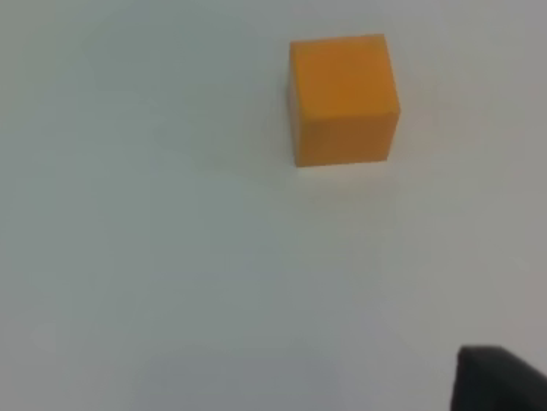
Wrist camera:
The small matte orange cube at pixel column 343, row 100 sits 362 millimeters from the camera.
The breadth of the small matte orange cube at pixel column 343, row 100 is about 45 millimeters.
